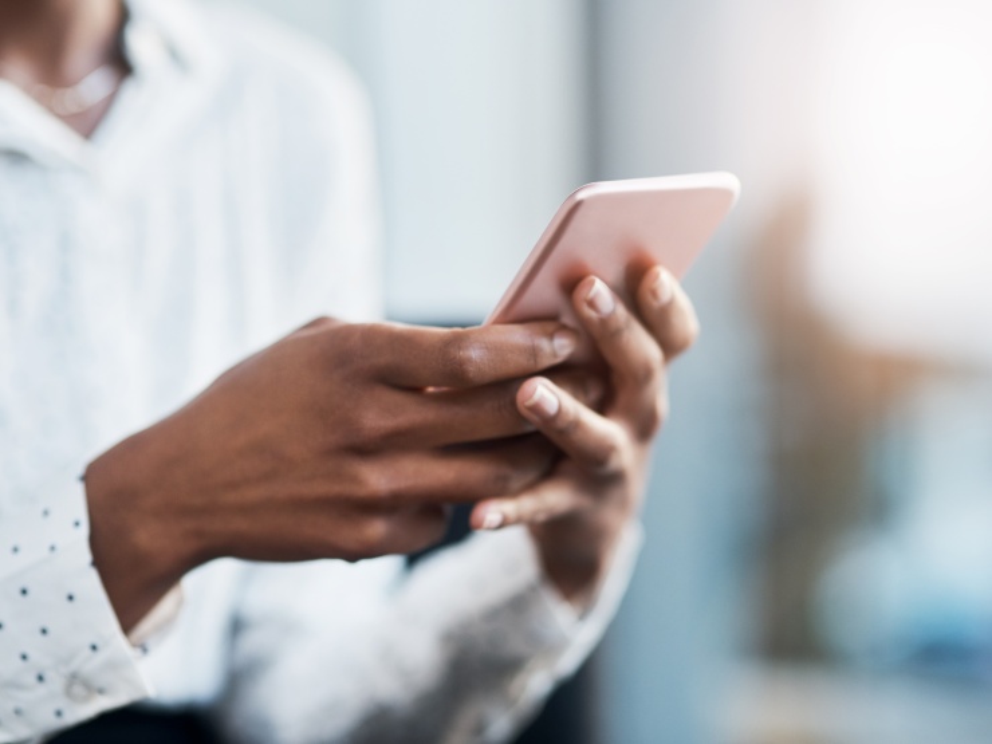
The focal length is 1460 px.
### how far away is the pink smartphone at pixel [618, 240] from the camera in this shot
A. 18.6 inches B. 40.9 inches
A

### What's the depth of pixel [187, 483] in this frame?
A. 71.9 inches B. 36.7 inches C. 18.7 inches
C

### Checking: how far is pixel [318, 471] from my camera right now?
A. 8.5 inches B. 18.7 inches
B

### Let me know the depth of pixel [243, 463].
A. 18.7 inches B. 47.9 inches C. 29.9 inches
A

